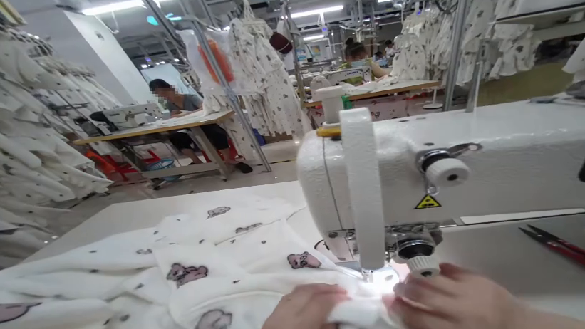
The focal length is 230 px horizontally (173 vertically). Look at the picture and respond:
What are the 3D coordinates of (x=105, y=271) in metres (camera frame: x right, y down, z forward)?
(-0.245, 0.190, 0.315)

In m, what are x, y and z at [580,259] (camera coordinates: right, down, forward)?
(0.301, 0.128, 0.175)

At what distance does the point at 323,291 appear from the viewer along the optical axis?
0.182m

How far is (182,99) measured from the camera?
238.3 centimetres

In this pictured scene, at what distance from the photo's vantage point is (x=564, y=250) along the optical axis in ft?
0.620

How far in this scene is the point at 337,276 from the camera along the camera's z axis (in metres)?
0.227

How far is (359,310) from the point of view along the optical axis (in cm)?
15.3

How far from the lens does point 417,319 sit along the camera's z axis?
0.135 m

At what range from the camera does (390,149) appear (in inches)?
4.38

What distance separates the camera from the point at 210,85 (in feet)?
6.568

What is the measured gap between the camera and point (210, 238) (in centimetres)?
35.8

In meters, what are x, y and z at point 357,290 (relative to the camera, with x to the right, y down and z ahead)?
(0.066, 0.170, 0.202)
